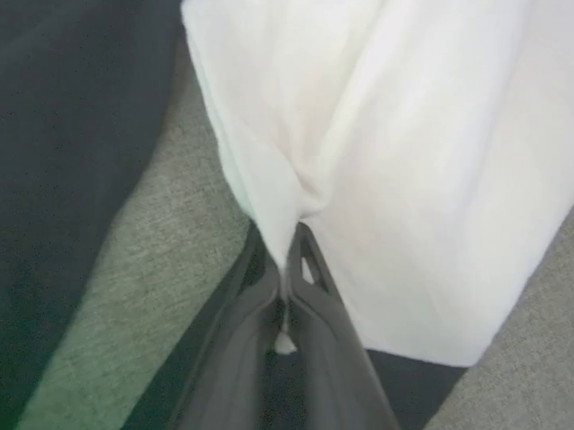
Question: For the spot at (143,333) and the garment at (425,100), whose distance to the camera is larger?
(A) the garment at (425,100) (B) the spot at (143,333)
Answer: A

Question: Tell me how far into the scene the spot at (409,307) sits, measured from the camera.
(A) 3.0 centimeters (B) 6.0 centimeters (C) 12.0 centimeters
Answer: C

Question: Depth estimate for the spot at (304,136), please.
(A) 8.0 centimeters (B) 5.4 centimeters (C) 11.7 centimeters (D) 3.7 centimeters
Answer: C

Question: Could you estimate how far the spot at (33,376) is from the camera?
(A) 5.1 centimeters (B) 9.7 centimeters (C) 18.4 centimeters
Answer: B

Question: Report the depth value at the spot at (100,208).
(A) 10.3 centimeters (B) 26.7 centimeters (C) 6.4 centimeters (D) 16.6 centimeters
Answer: A

Question: Looking at this photo, what's the depth of the spot at (32,333)?
(A) 6.8 centimeters (B) 9.7 centimeters
Answer: B

Question: what's the real distance the garment at (425,100) to the spot at (100,208)
(A) 10.4 centimeters (B) 18.4 centimeters
Answer: A

